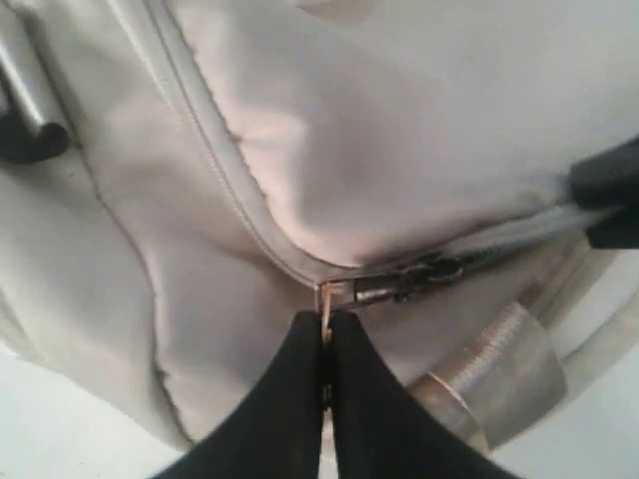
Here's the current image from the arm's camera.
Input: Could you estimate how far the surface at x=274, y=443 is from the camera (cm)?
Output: Looks like 6.7 cm.
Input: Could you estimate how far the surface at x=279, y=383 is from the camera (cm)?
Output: Looks like 8.4 cm.
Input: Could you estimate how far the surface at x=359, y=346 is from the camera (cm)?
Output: Looks like 9.6 cm.
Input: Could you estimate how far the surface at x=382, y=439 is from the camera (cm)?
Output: Looks like 6.8 cm.
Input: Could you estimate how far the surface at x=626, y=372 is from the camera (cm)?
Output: Looks like 31.1 cm.
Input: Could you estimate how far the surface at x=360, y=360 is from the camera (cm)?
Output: Looks like 9.1 cm.
